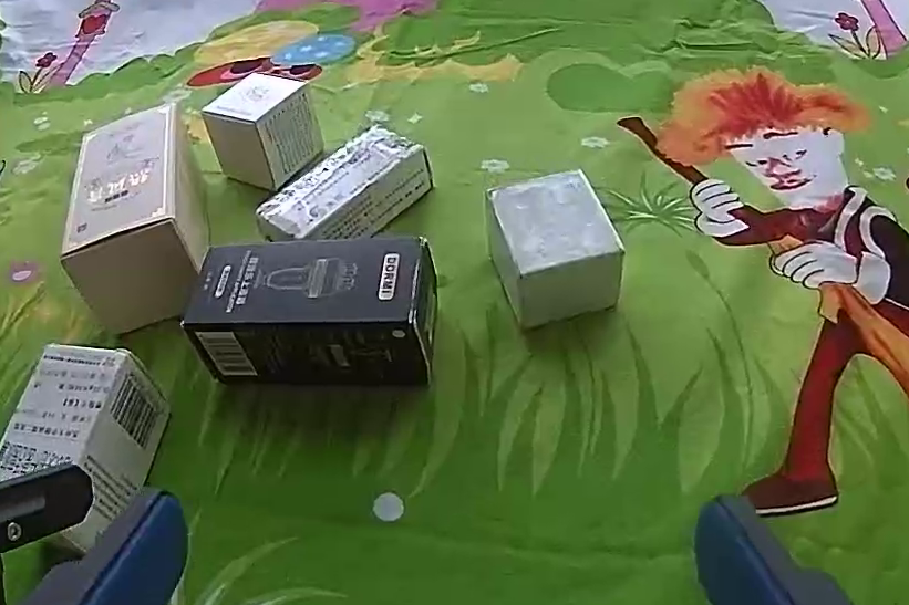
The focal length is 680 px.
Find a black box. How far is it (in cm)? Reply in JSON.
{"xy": [299, 311], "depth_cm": 22.0}
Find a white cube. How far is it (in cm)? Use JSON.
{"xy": [551, 236], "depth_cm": 23.8}
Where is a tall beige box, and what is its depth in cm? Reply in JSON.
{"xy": [140, 231], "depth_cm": 24.1}
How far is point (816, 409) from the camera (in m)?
0.217
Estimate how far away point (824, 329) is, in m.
0.238
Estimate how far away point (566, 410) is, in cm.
23.2
